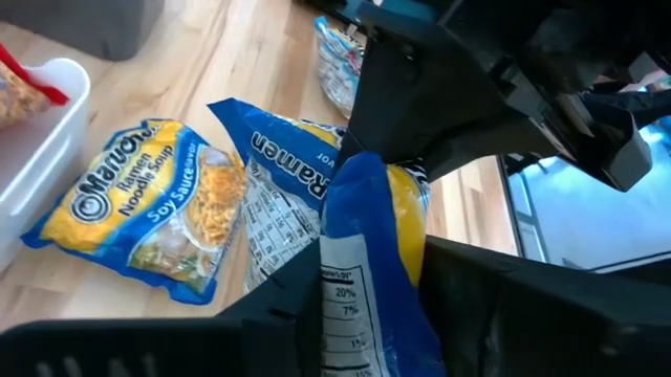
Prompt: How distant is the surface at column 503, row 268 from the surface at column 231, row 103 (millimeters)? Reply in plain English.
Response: Straight line: 123 millimeters.

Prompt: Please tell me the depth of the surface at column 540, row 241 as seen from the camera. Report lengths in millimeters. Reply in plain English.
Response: About 2326 millimeters from the camera.

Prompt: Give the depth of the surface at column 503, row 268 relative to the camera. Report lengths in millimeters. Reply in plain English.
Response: I'd estimate 65 millimeters.

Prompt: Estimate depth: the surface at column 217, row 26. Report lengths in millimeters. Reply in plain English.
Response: The surface at column 217, row 26 sits about 409 millimeters away.

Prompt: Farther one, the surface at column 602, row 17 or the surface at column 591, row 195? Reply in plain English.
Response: The surface at column 591, row 195 is further.

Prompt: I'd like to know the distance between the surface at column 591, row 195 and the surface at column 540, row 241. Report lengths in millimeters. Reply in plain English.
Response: Around 541 millimeters, point to point.

